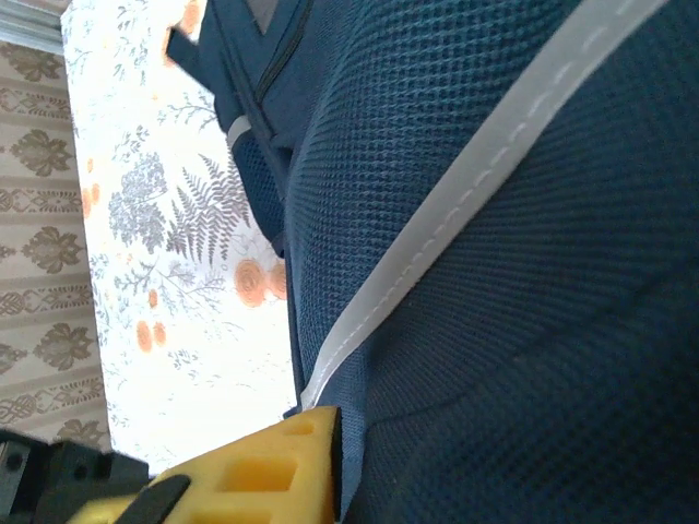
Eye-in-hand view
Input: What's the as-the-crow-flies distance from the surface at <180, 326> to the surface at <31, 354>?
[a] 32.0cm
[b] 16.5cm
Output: [a] 32.0cm
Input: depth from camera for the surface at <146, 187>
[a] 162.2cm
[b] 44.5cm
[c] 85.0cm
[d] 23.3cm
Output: [b] 44.5cm
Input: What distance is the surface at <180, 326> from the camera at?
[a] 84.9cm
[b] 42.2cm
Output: [b] 42.2cm
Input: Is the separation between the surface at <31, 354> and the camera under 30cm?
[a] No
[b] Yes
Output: [a] No
